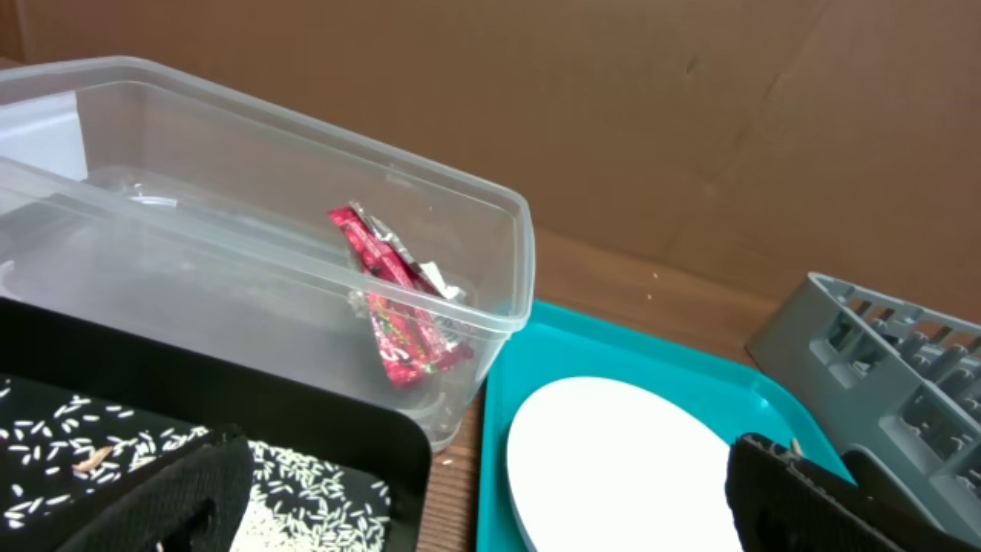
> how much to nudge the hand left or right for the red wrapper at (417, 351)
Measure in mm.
37 to the left
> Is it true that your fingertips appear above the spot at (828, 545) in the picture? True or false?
true
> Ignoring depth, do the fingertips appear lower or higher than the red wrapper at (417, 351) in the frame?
lower
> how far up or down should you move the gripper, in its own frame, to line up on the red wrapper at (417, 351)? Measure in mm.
73 down
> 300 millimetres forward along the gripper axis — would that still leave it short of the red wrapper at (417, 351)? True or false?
false
